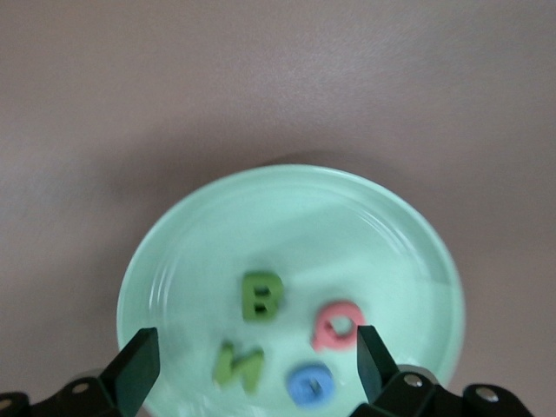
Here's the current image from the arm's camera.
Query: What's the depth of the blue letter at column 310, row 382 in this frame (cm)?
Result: The distance from the camera to the blue letter at column 310, row 382 is 22.8 centimeters.
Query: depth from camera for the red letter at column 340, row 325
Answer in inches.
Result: The depth of the red letter at column 340, row 325 is 8.6 inches.
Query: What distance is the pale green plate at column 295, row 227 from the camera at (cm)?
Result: The depth of the pale green plate at column 295, row 227 is 20.1 centimeters.
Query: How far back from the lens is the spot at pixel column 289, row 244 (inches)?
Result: From the viewpoint of this photo, the spot at pixel column 289, row 244 is 8.0 inches away.
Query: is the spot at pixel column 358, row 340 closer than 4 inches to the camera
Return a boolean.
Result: false
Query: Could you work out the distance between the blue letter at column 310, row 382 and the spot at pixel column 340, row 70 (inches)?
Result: The vector from the blue letter at column 310, row 382 to the spot at pixel column 340, row 70 has a length of 7.9 inches.
